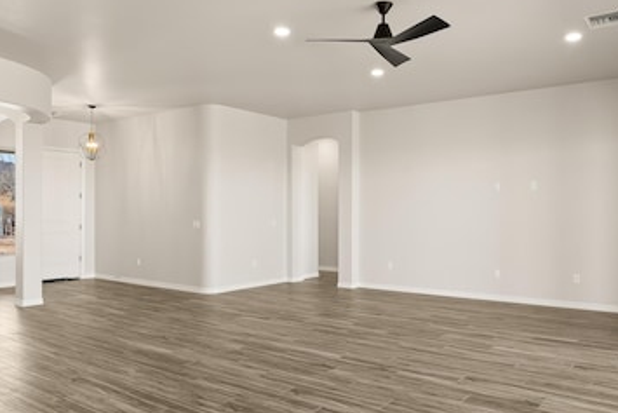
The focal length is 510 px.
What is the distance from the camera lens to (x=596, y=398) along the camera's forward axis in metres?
3.56

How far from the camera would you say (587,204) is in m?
6.74

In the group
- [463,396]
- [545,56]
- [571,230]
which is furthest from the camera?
[571,230]

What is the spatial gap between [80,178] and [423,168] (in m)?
6.71

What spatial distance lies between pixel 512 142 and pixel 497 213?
1074 mm

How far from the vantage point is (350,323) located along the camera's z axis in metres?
6.10

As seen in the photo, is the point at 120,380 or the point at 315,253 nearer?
the point at 120,380

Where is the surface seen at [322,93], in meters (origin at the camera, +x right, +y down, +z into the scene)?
(0.22, -1.66, 7.51)

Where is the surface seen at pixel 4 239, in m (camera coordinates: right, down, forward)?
(-5.55, 0.61, 9.60)

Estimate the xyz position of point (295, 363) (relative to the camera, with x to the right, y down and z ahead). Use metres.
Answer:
(-0.11, 1.39, 4.51)

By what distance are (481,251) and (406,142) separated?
2.19 m

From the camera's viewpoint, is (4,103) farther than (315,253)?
No

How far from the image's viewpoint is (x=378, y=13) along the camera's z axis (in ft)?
14.3

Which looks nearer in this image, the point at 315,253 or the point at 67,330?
the point at 67,330

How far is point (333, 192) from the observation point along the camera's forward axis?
11.3 metres

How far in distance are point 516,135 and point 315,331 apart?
13.7ft

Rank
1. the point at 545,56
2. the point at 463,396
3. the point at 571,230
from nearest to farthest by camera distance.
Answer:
the point at 463,396 → the point at 545,56 → the point at 571,230

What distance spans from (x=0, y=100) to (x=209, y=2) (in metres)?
3.18

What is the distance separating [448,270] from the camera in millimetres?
7957

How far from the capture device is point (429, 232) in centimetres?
816

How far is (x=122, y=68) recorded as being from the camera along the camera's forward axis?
634 centimetres

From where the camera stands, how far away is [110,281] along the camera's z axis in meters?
9.92

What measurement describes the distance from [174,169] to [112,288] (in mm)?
2329
